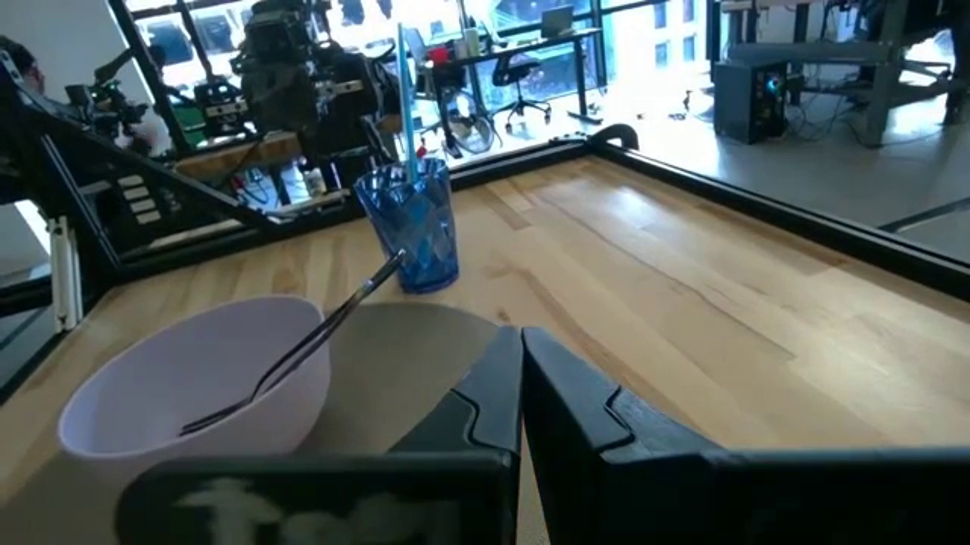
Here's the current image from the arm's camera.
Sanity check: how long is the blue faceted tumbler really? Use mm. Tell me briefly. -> About 127 millimetres.
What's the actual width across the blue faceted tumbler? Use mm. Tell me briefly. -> Roughly 72 millimetres.
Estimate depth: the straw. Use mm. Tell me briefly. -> 463 millimetres or so.
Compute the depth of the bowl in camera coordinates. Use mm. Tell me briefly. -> 349 millimetres or so.
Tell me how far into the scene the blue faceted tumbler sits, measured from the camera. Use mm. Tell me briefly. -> Around 435 millimetres.
